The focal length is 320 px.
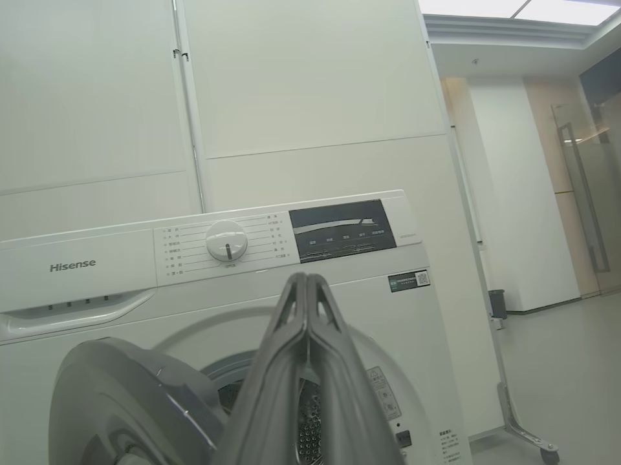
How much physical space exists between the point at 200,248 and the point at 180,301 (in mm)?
66

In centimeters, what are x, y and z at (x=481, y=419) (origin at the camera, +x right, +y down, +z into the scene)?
(56.0, 61.5, 105.7)

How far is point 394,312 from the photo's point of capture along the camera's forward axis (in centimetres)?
42.4

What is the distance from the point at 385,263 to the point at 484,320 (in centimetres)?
86.4

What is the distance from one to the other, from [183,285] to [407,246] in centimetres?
29.3

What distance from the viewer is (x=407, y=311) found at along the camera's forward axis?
428 millimetres

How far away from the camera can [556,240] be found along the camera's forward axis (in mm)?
3069

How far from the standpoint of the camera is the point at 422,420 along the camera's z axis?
420 mm

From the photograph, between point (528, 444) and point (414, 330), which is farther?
point (528, 444)

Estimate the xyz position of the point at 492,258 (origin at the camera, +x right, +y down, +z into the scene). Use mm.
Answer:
(1806, 263, 3215)

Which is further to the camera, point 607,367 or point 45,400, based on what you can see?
point 607,367

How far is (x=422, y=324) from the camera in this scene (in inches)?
16.97

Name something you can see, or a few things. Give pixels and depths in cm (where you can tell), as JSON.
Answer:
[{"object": "wheeled metal frame leg", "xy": [526, 439], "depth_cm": 101.5}, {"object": "white washing machine", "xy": [80, 265]}]

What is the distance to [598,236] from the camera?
10.355 ft

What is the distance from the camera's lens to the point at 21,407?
309 millimetres

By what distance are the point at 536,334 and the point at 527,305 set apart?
2.565 ft

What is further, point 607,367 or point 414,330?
point 607,367

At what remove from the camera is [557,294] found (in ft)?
9.885
